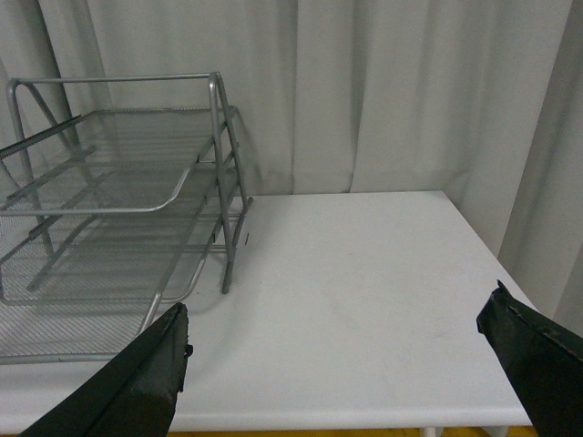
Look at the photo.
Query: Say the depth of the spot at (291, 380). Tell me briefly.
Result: Measured from the camera, the spot at (291, 380) is 387 mm away.
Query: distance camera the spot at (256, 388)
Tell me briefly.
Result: The spot at (256, 388) is at a depth of 379 mm.
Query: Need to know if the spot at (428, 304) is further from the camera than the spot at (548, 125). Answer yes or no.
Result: No
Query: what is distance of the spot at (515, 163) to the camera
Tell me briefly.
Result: In this image, the depth of the spot at (515, 163) is roughly 659 mm.
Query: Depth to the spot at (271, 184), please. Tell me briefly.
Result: Measured from the camera, the spot at (271, 184) is 751 mm away.
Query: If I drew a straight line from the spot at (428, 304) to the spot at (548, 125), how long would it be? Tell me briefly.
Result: The real-world distance between the spot at (428, 304) and the spot at (548, 125) is approximately 434 mm.
